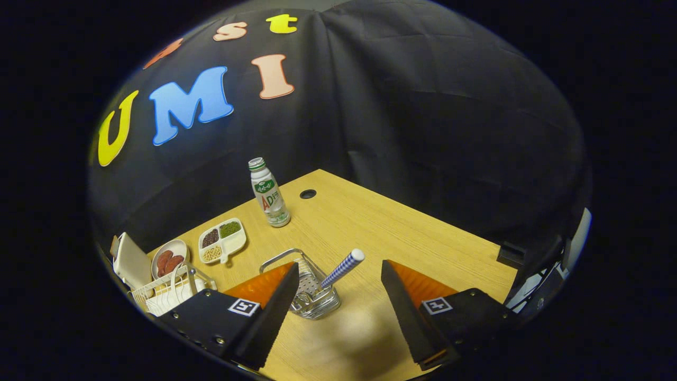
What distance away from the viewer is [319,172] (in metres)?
0.699

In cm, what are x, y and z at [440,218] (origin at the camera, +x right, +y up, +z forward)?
(47.3, -11.9, 74.4)

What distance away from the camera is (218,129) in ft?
1.600

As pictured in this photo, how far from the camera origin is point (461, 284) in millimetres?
192

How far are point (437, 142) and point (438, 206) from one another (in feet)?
1.101

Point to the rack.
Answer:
(169,293)

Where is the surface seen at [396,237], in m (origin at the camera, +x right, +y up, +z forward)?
(0.109, -0.092, 0.330)

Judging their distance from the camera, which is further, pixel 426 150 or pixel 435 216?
pixel 435 216

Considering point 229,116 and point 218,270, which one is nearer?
point 218,270

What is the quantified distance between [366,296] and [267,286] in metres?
0.190

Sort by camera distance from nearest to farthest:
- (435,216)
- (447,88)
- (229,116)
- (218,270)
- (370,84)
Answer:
(218,270) < (447,88) < (229,116) < (370,84) < (435,216)

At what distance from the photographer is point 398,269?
11.9 cm

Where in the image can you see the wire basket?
[312,297]

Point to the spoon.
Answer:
(342, 268)

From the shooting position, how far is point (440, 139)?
0.574 m

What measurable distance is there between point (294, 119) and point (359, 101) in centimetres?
31.6

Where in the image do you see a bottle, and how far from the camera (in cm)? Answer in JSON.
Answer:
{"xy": [269, 194], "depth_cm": 35.4}

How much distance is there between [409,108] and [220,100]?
0.769 meters

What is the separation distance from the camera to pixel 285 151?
2.376 feet

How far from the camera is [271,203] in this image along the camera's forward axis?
366 millimetres

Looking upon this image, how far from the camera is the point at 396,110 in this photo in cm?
63.5
